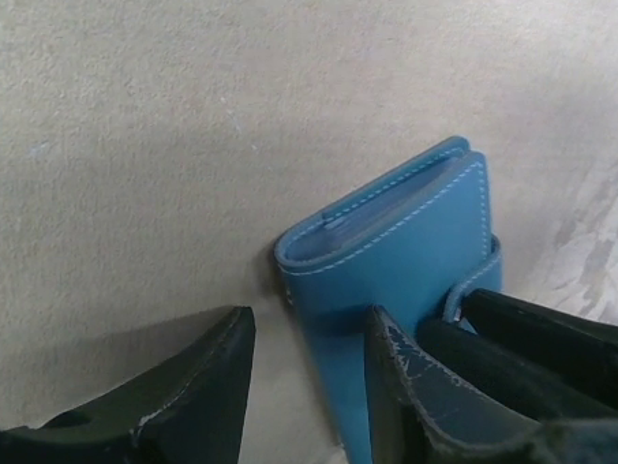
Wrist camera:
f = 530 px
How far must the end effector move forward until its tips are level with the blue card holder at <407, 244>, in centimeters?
1.5cm
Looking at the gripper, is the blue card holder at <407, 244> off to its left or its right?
Right
